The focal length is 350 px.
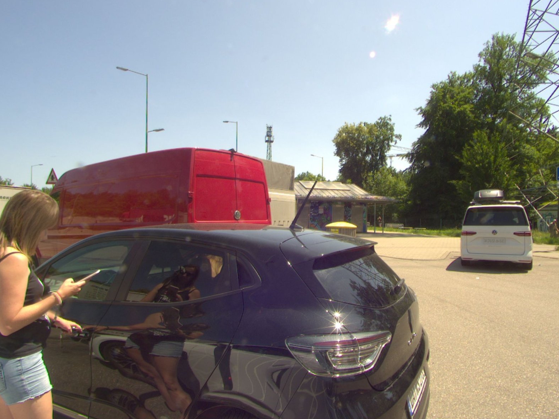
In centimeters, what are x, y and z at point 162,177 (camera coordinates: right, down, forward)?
(-174, -46, 534)

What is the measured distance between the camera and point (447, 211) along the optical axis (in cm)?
4994

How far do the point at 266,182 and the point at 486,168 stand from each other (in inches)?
1218

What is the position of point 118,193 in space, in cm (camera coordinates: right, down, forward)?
(-272, -27, 608)

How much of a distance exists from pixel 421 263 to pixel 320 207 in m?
18.1

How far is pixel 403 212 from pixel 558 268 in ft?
150

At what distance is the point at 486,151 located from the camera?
30.7m

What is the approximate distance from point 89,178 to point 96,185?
14.1 inches

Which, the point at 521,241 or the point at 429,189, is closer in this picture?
the point at 521,241

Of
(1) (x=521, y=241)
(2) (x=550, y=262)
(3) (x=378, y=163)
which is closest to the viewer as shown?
(1) (x=521, y=241)

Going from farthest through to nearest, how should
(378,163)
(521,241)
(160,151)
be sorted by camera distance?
(378,163)
(521,241)
(160,151)

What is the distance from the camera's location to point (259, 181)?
19.9ft

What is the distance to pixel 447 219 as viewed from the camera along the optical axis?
4926 centimetres

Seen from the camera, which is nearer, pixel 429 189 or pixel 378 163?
pixel 429 189

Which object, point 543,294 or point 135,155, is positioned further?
point 543,294

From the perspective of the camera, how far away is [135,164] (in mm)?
5886

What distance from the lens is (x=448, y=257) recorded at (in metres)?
13.2

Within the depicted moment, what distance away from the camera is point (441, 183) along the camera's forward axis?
158 feet

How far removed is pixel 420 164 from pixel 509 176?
2195 cm

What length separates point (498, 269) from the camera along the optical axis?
1008 centimetres

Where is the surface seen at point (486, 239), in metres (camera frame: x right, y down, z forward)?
(5.96, 0.84, 9.80)

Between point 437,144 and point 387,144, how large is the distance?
13.7 meters

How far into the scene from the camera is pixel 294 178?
9.65 meters
